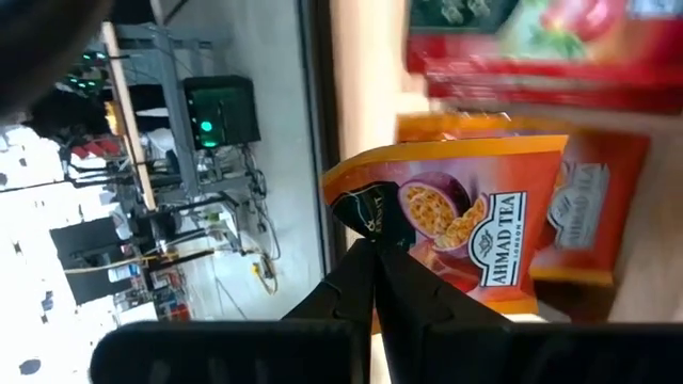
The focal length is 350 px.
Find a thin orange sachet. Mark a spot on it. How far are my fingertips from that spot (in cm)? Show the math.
Where the fingertips would meet: at (375, 256), depth ~ 11.0 cm
Thin orange sachet: at (446, 197), depth ~ 10.0 cm
Ahead = object depth - fingertip depth = 10.0 - 11.0 = -1.0 cm
Right of the fingertips ~ 2.0 cm
Down from the fingertips ~ -1.8 cm
Straight-line distance = sqrt(ahead**2 + right**2 + down**2) = sqrt((-1.0)**2 + 2.0**2 + (-1.8)**2) = 2.9 cm
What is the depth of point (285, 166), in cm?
233.6
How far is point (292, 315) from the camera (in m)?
0.061
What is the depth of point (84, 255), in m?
2.616
